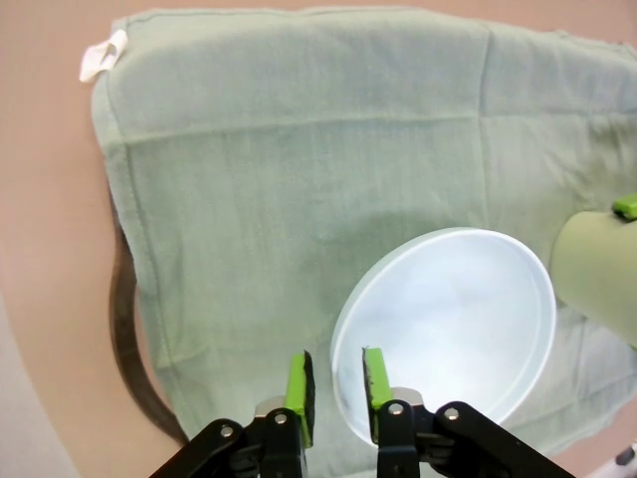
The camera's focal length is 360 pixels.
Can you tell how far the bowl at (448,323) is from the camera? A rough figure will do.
That's 17 centimetres.
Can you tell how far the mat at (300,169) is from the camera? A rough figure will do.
That's 18 centimetres.
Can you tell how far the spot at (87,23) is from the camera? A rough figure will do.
That's 14 centimetres.
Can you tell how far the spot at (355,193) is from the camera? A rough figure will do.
That's 18 centimetres.
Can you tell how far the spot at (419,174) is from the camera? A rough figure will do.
That's 19 centimetres.
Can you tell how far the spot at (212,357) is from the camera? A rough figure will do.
That's 18 centimetres.
